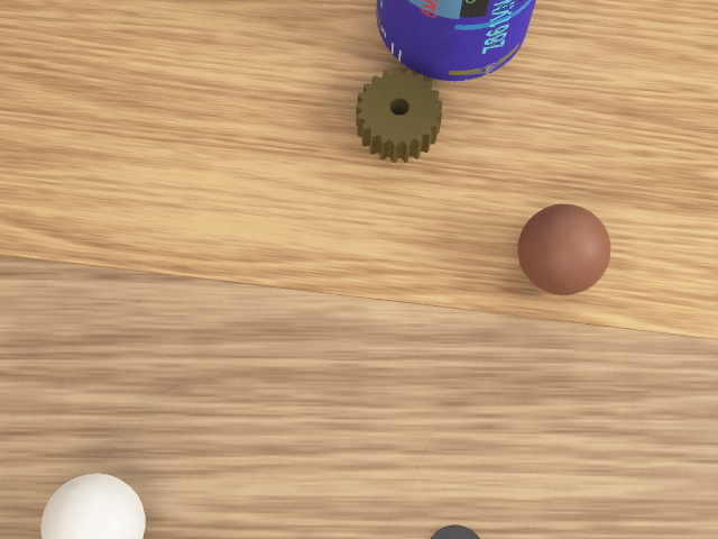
| depth at the ball at (563, 249) | 41.4 cm. |
| the gear at (398, 116) camera range | 45.7 cm. |
| direct distance the point at (218, 349)–the gear at (398, 116) | 13.4 cm. |
| range the point at (535, 25) to the ball at (563, 249) | 13.9 cm. |
| the point at (517, 207) camera depth | 46.2 cm. |
| the point at (376, 137) range from camera | 45.5 cm. |
| range to the point at (535, 25) | 49.5 cm. |
| viewer distance to the point at (94, 167) | 46.7 cm. |
